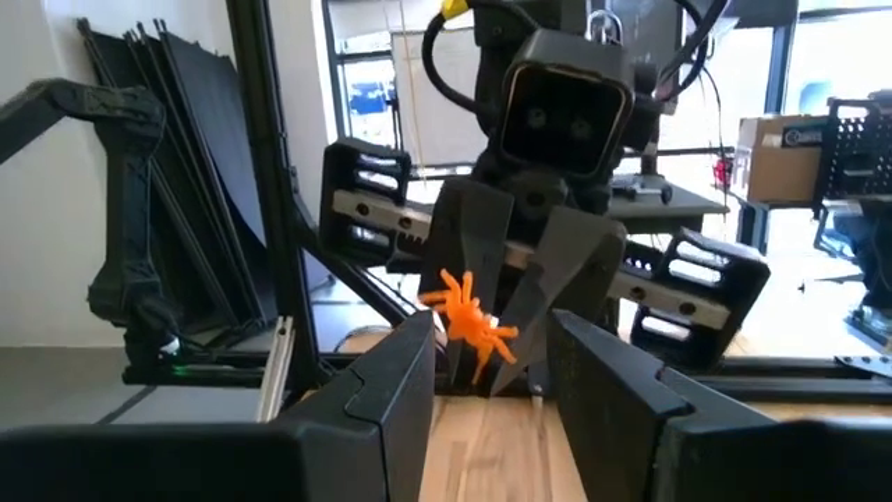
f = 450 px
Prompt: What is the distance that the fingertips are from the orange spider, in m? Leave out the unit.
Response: 0.016

